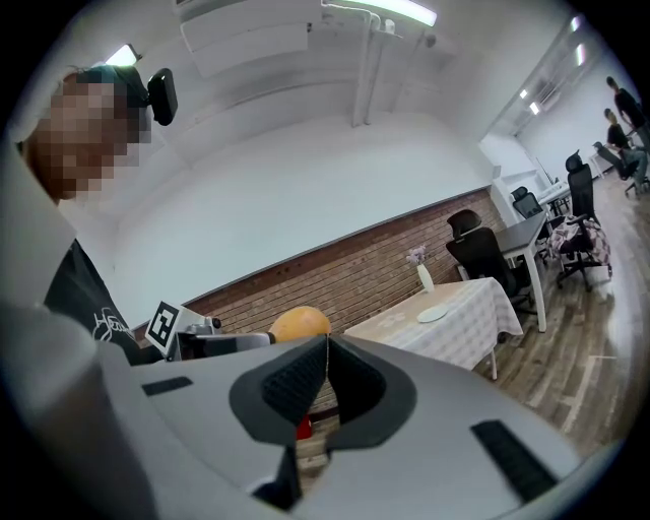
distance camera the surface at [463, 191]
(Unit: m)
Somewhere near 1.50 m.
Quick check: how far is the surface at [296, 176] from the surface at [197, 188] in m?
Just about 1.21 m.
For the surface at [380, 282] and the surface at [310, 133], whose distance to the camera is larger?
The surface at [310, 133] is the farther one.
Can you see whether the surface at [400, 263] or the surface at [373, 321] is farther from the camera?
It would be the surface at [400, 263].
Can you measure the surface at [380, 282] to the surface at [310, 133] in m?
About 1.94 m apart.
